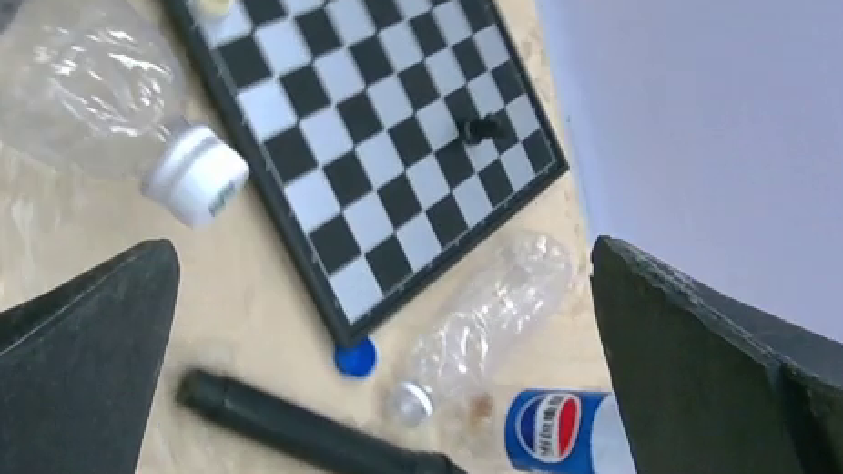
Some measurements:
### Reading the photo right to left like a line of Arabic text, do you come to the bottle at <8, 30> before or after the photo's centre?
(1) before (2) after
2

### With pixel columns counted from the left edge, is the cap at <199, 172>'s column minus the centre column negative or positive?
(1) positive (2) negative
2

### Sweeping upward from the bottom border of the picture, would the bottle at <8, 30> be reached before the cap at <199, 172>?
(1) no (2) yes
1

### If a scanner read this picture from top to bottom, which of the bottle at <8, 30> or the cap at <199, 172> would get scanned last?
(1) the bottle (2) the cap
2

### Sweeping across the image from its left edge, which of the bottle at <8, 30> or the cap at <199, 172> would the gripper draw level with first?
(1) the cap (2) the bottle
2

